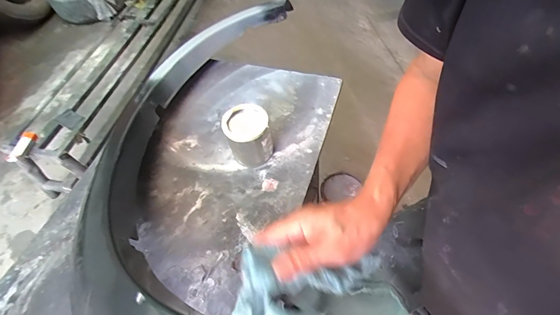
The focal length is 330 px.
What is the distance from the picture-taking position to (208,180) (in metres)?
0.811

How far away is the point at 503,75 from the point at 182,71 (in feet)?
2.850

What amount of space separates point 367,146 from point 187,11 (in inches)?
58.53

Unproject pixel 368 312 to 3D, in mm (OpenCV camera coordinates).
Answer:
(100, 175, 373)

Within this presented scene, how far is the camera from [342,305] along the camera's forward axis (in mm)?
380

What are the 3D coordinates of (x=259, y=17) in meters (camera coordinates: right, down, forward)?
(-0.065, -0.438, 1.027)

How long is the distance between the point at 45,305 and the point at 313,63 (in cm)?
193.8

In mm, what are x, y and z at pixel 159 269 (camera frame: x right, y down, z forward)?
(-249, 231, 677)

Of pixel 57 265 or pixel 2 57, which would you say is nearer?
pixel 57 265

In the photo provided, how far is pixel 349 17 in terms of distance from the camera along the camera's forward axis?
7.904ft

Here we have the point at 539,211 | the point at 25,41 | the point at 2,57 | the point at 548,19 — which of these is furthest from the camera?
the point at 25,41

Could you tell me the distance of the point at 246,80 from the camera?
3.314 ft

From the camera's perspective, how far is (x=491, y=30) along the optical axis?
0.218 metres

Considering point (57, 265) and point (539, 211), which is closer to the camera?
point (539, 211)

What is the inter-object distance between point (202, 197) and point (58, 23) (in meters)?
1.744

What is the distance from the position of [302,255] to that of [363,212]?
0.076 meters

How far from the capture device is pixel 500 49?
213mm

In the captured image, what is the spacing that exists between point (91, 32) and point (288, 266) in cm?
221.6

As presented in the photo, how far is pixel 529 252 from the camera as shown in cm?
22.1

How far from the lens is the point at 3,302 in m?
0.633

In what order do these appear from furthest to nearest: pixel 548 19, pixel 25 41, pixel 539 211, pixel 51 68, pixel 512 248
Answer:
pixel 51 68, pixel 25 41, pixel 512 248, pixel 539 211, pixel 548 19

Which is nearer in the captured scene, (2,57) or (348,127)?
(2,57)

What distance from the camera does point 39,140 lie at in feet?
3.913
